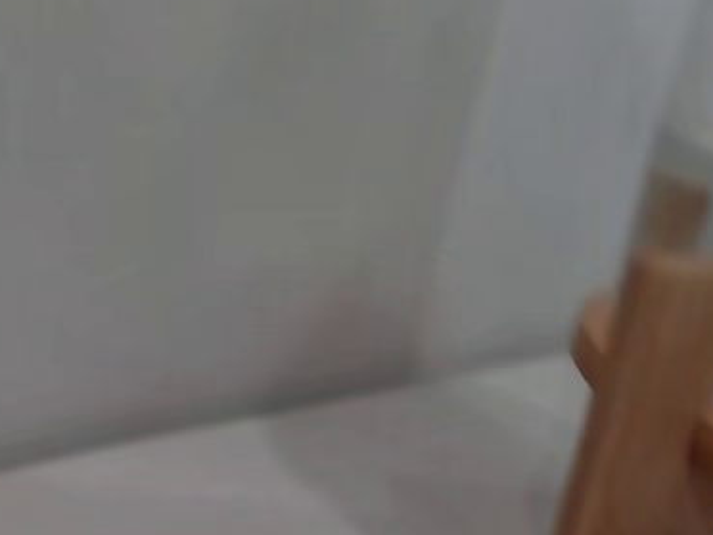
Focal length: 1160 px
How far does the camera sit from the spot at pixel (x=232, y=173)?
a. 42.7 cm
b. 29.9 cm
a
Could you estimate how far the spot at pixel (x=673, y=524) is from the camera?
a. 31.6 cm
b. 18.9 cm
a
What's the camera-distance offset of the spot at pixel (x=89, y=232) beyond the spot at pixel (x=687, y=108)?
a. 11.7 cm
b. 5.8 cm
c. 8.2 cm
b
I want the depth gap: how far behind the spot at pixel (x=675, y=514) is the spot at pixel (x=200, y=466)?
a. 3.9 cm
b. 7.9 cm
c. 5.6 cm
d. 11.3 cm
d
